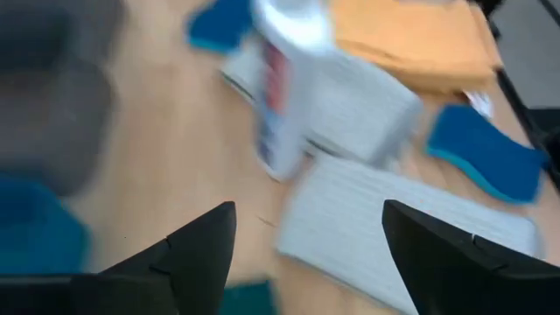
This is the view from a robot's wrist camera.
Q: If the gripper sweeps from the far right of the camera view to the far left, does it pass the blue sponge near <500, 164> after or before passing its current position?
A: before
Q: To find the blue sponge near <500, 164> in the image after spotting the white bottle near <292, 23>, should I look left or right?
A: right
